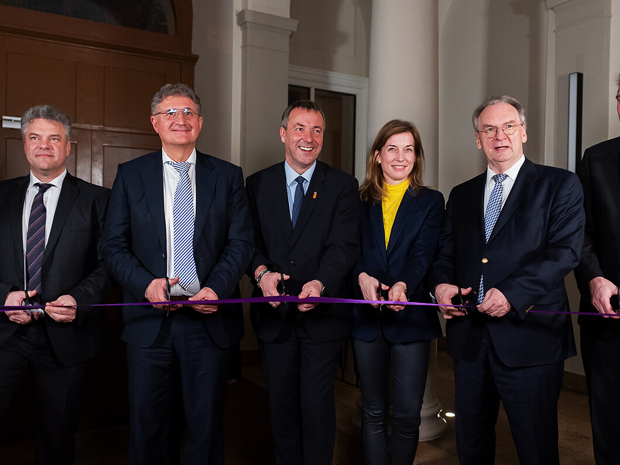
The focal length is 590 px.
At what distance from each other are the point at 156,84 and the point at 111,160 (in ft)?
2.52

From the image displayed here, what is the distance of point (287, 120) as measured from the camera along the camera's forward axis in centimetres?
278

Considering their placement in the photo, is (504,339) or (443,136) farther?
(443,136)

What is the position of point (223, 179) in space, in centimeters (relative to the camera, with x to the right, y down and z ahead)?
(-38, -24, 265)

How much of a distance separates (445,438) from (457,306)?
1.61 meters

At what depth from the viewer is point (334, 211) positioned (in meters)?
2.70

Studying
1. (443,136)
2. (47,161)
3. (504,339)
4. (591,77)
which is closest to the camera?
(504,339)

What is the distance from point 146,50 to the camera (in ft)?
16.8

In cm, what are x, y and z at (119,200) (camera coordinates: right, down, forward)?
(-81, -14, 257)

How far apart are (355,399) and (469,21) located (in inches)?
171

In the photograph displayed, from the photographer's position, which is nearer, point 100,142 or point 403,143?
point 403,143

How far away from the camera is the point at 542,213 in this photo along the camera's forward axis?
90.0 inches

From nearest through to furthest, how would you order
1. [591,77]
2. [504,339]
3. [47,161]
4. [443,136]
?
[504,339]
[47,161]
[591,77]
[443,136]

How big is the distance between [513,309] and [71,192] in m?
2.00

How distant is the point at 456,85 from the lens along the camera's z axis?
648cm

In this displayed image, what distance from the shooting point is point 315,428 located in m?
2.56

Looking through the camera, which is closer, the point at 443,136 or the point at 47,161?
the point at 47,161

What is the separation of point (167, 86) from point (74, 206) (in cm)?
69

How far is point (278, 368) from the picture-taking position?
257 centimetres

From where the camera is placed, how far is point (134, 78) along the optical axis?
511 cm

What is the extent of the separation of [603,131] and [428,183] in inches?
70.0

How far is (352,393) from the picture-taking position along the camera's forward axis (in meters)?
4.27

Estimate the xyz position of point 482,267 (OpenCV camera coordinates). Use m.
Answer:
(0.70, 0.14, 2.36)
